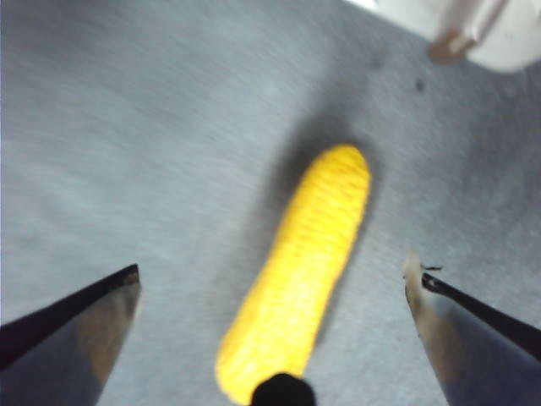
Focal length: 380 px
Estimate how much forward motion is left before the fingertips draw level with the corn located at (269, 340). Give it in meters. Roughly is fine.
Approx. 0.03 meters.
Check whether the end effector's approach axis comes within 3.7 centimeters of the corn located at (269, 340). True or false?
False.
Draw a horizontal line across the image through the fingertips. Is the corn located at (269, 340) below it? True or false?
True.
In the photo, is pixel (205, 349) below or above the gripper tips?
Below.
